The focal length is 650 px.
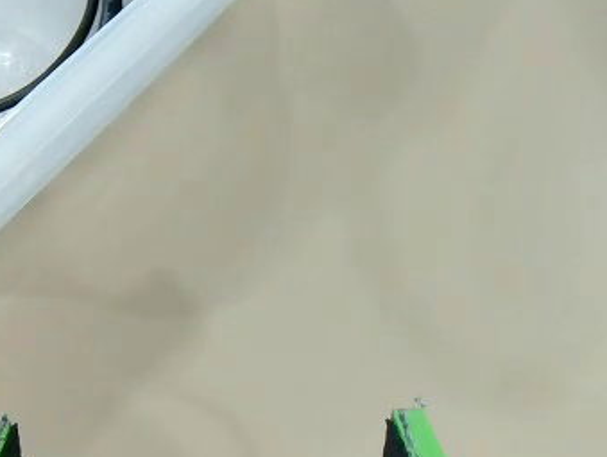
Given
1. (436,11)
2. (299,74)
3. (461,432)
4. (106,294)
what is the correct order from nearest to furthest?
(106,294) → (461,432) → (299,74) → (436,11)

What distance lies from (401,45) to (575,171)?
0.431 feet

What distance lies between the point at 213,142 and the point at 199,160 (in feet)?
0.04

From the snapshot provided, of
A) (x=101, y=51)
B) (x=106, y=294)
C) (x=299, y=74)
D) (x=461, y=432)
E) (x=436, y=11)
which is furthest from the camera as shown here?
(x=436, y=11)

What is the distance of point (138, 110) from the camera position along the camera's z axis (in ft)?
1.09

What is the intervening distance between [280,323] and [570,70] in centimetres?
25.2

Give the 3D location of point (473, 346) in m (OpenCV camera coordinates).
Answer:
(0.093, 0.063, 0.342)

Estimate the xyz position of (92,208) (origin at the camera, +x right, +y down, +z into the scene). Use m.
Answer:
(-0.107, -0.010, 0.317)

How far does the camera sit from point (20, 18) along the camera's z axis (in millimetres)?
320

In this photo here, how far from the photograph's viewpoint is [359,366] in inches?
12.86

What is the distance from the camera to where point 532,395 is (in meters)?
0.34

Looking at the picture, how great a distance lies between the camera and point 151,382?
30.4cm

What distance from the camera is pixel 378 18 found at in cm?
37.4

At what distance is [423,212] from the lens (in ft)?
1.15

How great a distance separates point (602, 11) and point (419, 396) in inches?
11.75

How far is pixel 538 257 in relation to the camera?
36.1 centimetres

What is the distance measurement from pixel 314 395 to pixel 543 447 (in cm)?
13.9

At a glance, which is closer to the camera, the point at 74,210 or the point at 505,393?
the point at 74,210

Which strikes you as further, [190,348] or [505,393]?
[505,393]

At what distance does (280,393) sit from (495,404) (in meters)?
0.12

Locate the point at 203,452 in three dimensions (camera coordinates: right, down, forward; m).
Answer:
(-0.047, 0.110, 0.302)

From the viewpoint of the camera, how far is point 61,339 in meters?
0.30

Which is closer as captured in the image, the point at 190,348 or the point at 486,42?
the point at 190,348
